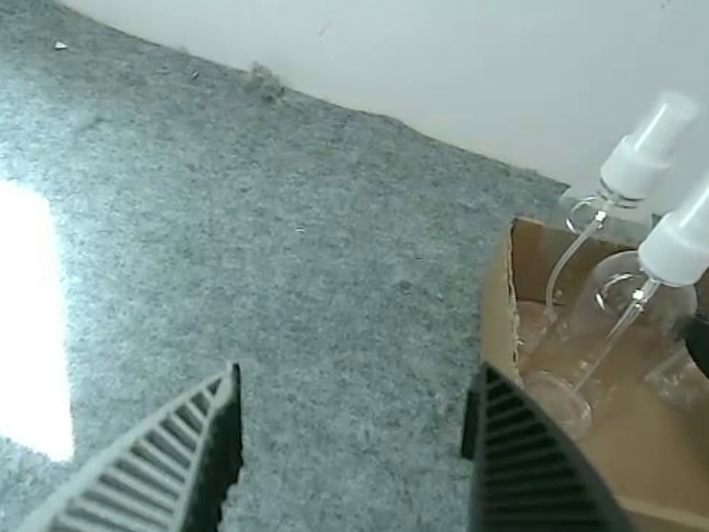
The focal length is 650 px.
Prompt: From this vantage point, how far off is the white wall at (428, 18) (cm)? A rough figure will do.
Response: ~45cm.

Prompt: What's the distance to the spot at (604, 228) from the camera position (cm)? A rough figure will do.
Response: ~31cm.

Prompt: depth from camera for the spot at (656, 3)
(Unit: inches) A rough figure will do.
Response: ~16in.

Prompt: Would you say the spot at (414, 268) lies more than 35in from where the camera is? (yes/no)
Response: No.

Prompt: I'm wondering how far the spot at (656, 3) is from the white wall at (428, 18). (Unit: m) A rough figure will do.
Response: ~0.14m.

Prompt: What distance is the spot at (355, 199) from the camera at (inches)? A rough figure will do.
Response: ~17in.

